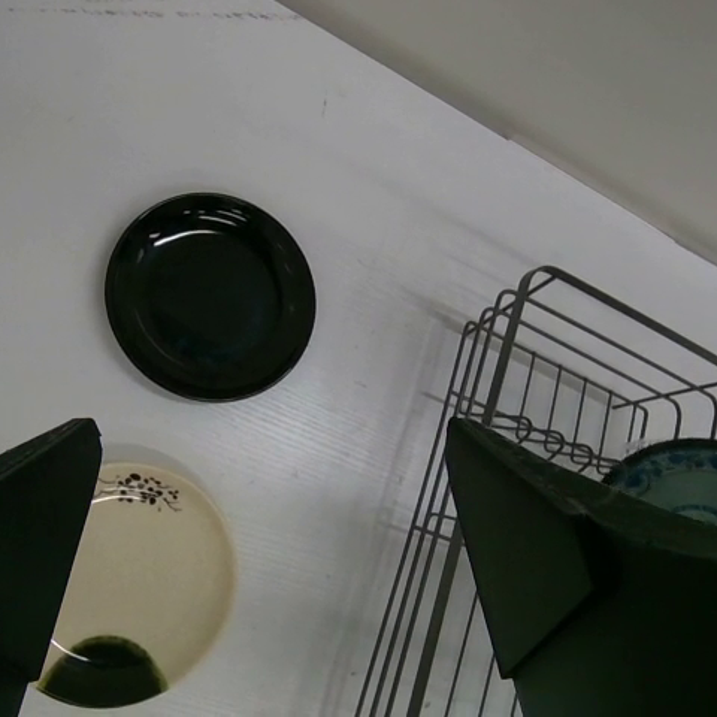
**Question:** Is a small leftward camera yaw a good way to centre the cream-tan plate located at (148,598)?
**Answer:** yes

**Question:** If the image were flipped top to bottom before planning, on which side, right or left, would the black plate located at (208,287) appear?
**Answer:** left

